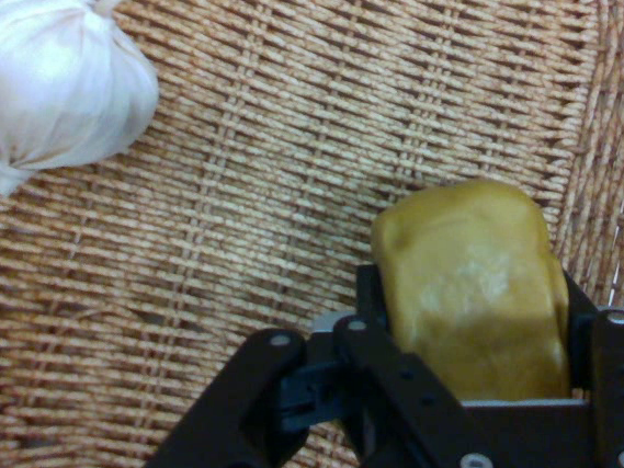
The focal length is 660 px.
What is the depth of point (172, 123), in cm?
20.9
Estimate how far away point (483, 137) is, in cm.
22.3
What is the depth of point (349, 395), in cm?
14.3
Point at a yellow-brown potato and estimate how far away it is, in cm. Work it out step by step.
Pixel: (474, 278)
Edge pixels: (390, 317), (562, 277)
Apparent size = sqrt((562 - 390)**2 + (317 - 277)**2) = 177 px
Physical size ~ 4.4 cm
Depth = focal length * physical size / apparent size = 660 * 4.4 / 177 = 16.4 cm
